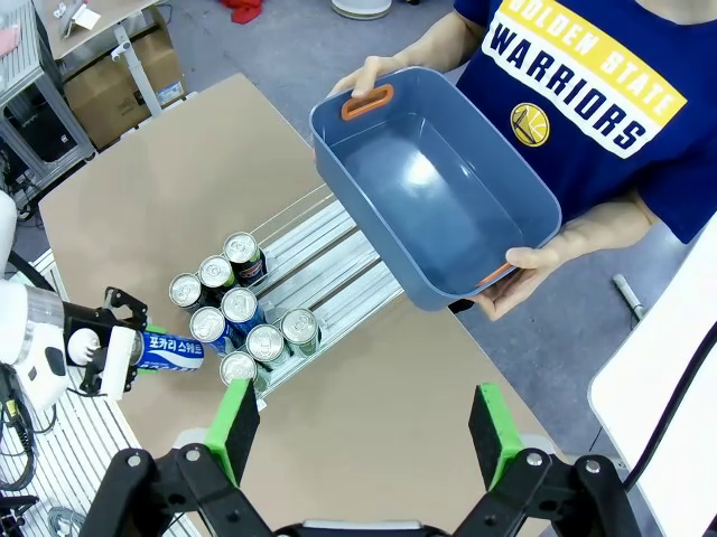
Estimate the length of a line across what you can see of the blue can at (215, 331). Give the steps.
Actual size ~ 4.4 cm
Edges: (204, 343), (226, 321)
Apparent size = sqrt((226 - 204)**2 + (343 - 321)**2) = 31 px
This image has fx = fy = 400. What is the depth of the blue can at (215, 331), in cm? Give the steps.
Distance from the camera = focal length * actual size / apparent size = 400 * 4.4 / 31 = 56.8 cm
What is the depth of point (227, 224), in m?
0.744
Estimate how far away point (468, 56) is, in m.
0.614
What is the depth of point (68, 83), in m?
1.460
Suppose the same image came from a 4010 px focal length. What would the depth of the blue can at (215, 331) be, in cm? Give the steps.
Distance from the camera = focal length * actual size / apparent size = 4010 * 4.4 / 31 = 569.2 cm
